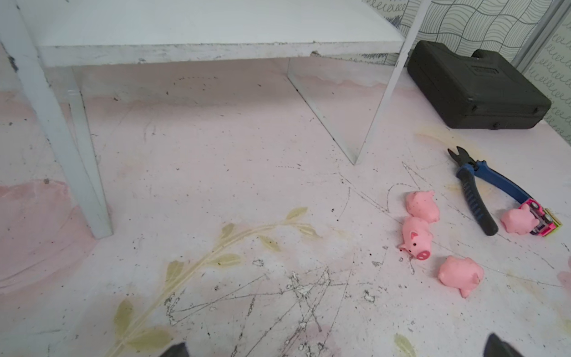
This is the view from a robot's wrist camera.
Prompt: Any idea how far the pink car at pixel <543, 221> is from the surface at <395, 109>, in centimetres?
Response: 27.9 cm

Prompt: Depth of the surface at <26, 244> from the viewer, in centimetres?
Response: 28.5 cm

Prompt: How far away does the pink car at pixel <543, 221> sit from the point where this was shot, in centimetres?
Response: 36.0 cm

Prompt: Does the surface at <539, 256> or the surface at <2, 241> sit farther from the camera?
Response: The surface at <539, 256>

